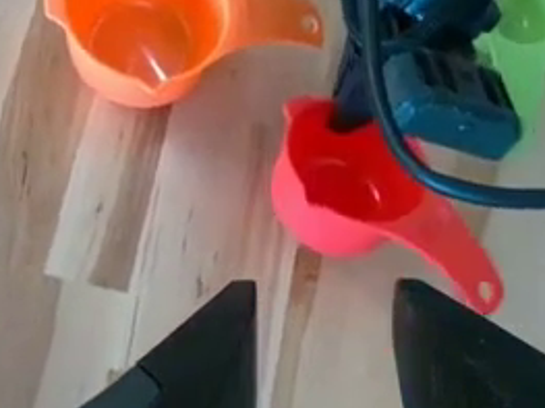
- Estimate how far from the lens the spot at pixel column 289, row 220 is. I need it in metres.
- 0.367 metres.
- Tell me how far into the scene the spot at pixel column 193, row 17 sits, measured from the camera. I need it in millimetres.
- 387 millimetres.
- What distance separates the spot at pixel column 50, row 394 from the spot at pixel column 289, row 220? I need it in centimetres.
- 15.1 centimetres.
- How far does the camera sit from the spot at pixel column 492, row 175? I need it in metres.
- 0.437 metres.
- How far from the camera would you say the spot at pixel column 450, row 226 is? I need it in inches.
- 13.6 inches.
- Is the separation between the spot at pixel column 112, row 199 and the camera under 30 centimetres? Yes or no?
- No.
